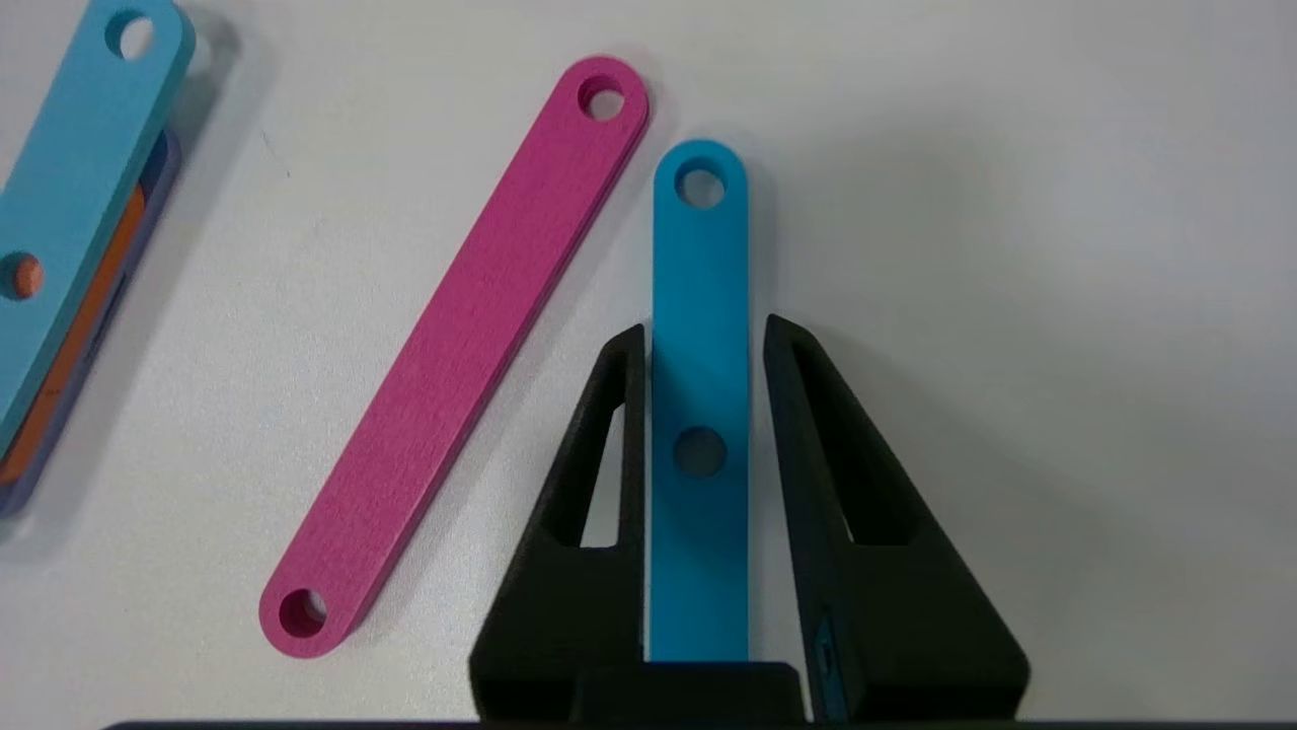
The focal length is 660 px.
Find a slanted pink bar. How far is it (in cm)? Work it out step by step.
Location: (457, 354)
Edges: (284, 654), (626, 64)
Span in the image = √((626 - 284)² + (654 - 64)²) = 682 px
Actual span ≈ 12.7 cm
Depth = focal length · actual span / span in the image = 660 · 12.7 / 682 = 12.3 cm
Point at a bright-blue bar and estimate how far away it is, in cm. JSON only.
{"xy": [699, 264], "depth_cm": 12.3}
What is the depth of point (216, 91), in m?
0.136
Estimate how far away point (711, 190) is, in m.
0.130
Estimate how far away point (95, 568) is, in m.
0.131
